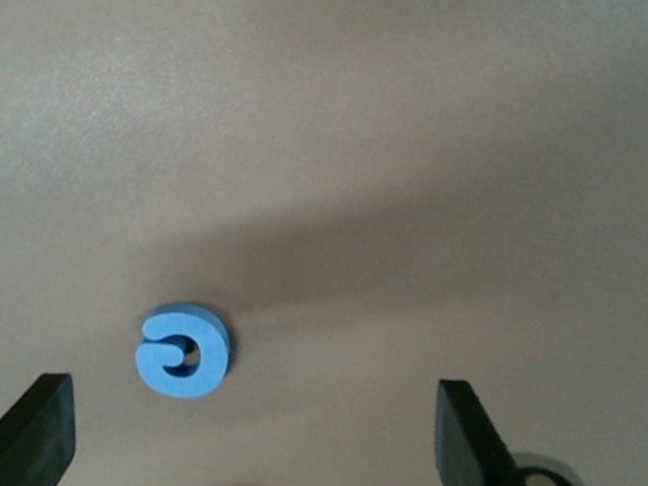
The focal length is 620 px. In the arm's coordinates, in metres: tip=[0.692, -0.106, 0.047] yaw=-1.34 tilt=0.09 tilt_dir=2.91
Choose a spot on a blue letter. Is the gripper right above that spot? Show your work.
Blue letter: at (180, 351)
Spot straight below the gripper: (270, 330)
Error right in the image ≈ -0.031 m
Error up in the image ≈ -0.005 m
Image right, in the arm's axes = (cos(yaw), sin(yaw)) = (cos(-1.34), sin(-1.34)) = (0.229, -0.973)
Image up, in the arm's axes = (-sin(yaw), cos(yaw)) = (0.973, 0.229)
Move = error right × image right + error up × image up = -0.031 × (0.229, -0.973) + (-0.005) × (0.973, 0.229) = (-0.012, 0.029) m
New position = tip + move = (0.692, -0.106) + (-0.012, 0.029) = (0.680, -0.077) m
Distance to move = √((-0.012)² + 0.029²) = 0.031 m
Lined up (within 0.02 m)? 0.031 ≥ 0.02, so no
